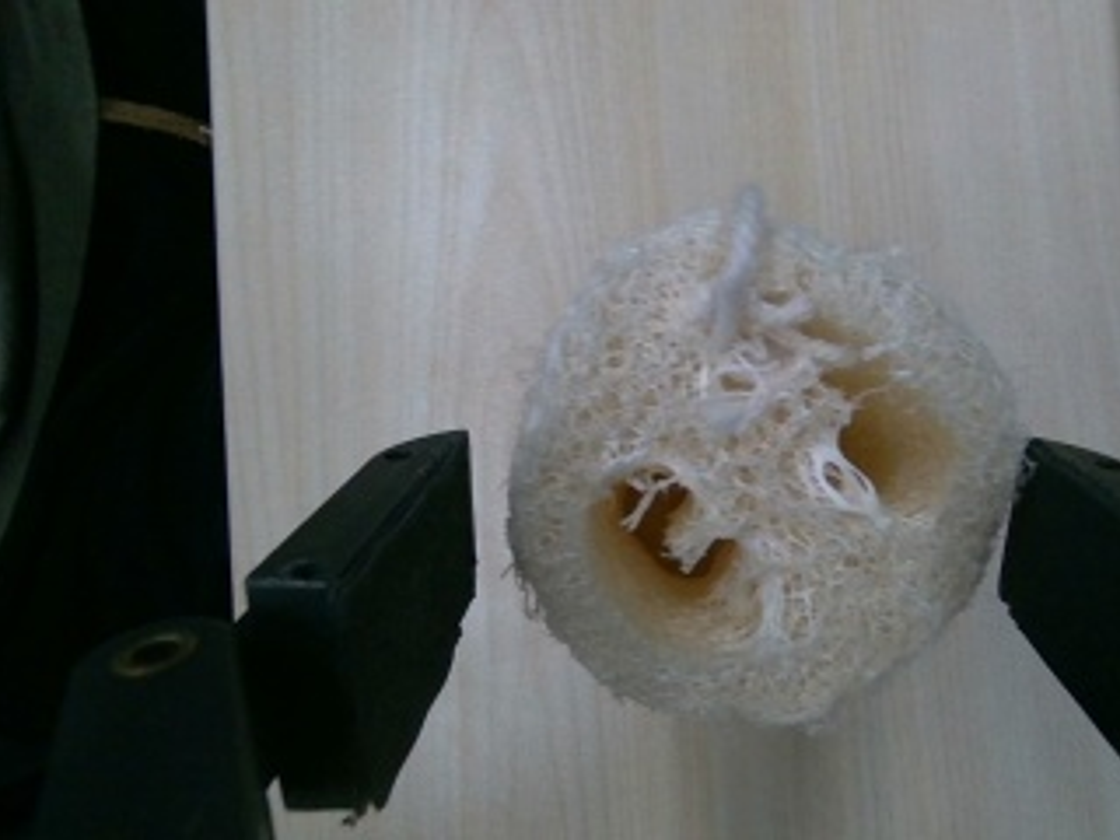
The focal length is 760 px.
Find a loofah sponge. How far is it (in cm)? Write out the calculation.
Location: (764, 463)
Opposite edges: (650, 704), (857, 256)
Size in pixels = √((857 - 650)² + (704 - 256)²) = 494 px
Actual size ≈ 5.8 cm
Depth = focal length × actual size / size in pixels = 760 × 5.8 / 494 = 8.9 cm
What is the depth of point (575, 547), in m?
0.090
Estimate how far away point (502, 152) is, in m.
0.174
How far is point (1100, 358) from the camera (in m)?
0.161
